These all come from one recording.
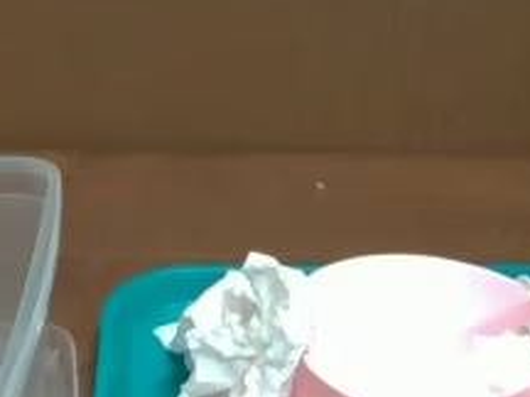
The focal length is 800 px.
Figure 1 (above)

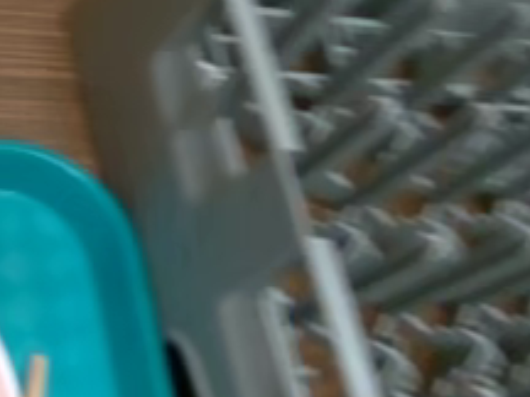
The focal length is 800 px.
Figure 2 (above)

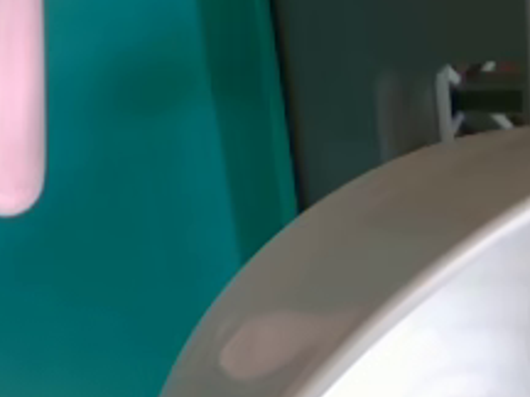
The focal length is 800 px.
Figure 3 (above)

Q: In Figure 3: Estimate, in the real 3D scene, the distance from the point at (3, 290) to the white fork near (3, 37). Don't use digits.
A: seven centimetres
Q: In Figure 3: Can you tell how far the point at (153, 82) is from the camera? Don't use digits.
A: twenty-four centimetres
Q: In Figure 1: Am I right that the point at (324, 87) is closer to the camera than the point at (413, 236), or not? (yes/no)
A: no
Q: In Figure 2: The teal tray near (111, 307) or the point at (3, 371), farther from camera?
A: the teal tray near (111, 307)
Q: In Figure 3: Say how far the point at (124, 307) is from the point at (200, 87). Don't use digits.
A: seven centimetres
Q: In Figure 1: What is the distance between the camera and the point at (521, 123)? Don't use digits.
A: sixty-five centimetres
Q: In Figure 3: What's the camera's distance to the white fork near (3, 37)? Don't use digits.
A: twenty-one centimetres
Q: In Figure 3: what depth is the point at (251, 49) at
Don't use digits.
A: twenty-four centimetres
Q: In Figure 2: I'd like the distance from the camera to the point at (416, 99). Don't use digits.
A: forty-three centimetres
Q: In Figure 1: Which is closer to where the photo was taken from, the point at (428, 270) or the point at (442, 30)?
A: the point at (428, 270)
